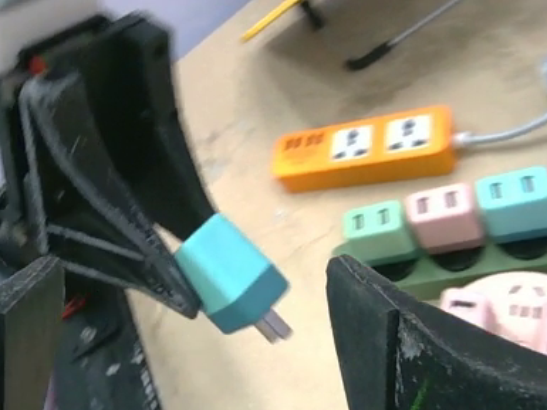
Along the tool's pointing axis, how far past the tip is the long green power strip at (489, 241) (inches)?
Answer: 5.4 inches.
Could you estimate how far the orange power strip at (368, 146) is from the fingertips of the gripper (inches)?
Answer: 14.4 inches.
how much left or right till im lined up with the long green power strip at (489, 241)
I need it in inches.
Answer: Right: 7.9 inches.
